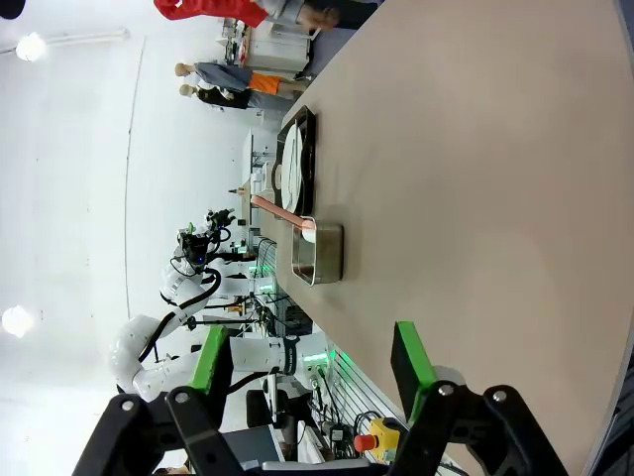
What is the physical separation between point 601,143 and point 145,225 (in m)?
4.32

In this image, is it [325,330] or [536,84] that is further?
[325,330]

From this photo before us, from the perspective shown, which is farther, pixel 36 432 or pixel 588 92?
pixel 36 432

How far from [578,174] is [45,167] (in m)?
4.86

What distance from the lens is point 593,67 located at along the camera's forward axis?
17.7 centimetres

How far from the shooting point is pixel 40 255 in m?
3.41

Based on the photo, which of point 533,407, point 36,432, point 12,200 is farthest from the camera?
point 12,200

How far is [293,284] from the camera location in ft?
3.37

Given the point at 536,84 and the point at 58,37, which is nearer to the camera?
the point at 536,84

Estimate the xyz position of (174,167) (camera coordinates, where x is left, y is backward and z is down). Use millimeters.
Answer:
(1706, -4019, -932)

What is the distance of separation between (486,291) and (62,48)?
17.879 ft

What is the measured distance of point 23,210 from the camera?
3333mm

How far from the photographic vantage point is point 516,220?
26.9 cm

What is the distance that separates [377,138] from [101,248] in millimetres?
4120

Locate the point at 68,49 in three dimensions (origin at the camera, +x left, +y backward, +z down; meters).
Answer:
(3.319, -3.463, -2.613)

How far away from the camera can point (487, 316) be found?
0.982ft

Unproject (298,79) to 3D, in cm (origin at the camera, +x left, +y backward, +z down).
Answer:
(22.0, -388.2, -191.2)

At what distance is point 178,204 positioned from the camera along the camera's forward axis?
13.228 feet

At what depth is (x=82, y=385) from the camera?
351.9 cm

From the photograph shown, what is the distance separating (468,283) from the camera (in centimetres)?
32.9

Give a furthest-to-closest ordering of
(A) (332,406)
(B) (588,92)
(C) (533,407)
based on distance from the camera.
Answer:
(A) (332,406)
(C) (533,407)
(B) (588,92)

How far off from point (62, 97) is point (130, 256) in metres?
2.29

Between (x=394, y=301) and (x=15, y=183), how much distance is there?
4837 mm
